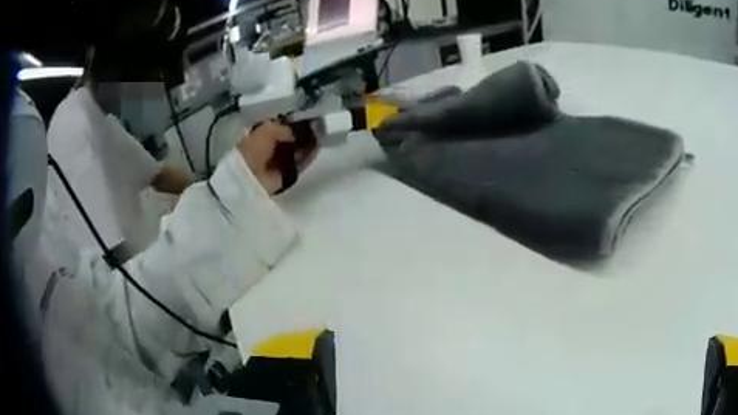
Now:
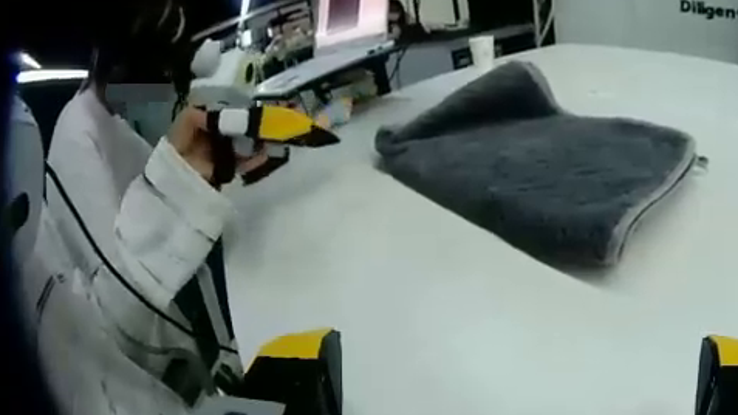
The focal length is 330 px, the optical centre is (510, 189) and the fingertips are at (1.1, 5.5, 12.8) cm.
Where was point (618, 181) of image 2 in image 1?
[610, 177]
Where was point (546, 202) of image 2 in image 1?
[542, 196]
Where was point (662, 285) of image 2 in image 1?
[654, 277]
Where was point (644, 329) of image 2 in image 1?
[637, 318]
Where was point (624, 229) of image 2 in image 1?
[616, 223]
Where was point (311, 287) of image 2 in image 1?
[307, 283]
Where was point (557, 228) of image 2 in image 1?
[553, 221]
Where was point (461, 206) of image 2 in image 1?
[457, 201]
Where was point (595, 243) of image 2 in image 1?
[590, 236]
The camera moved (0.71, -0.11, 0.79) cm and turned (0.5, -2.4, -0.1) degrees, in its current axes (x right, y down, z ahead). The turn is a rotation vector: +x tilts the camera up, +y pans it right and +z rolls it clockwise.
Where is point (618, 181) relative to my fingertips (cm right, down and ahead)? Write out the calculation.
Same point in image 1: (610, 177)
Lens distortion: small
Without the rotation = (610, 177) rotated by (-0.5, 2.4, 0.1) degrees = (625, 180)
Shift in x = 625 - 618 = 7 px, too small to triangulate
Estimated depth ≈ 24.3 cm
Right of the camera ≈ 8.2 cm
Down from the camera ≈ -0.6 cm
Offset = (right, down, depth) - fingertips = (8.2, -0.6, 24.3) - (1.1, 5.5, 12.8) = (7.1, -6.1, 11.5) cm
Between the fingers? no
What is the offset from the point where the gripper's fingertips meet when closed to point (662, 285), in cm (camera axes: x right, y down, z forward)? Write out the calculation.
Same point in image 1: (654, 277)
Lens distortion: too large to triangulate
Estimated depth ≈ 19.1 cm
Right of the camera ≈ 9.9 cm
Down from the camera ≈ 6.2 cm
Offset = (right, down, depth) - fingertips = (9.9, 6.2, 19.1) - (1.1, 5.5, 12.8) = (8.8, 0.7, 6.3) cm
Between the fingers? no
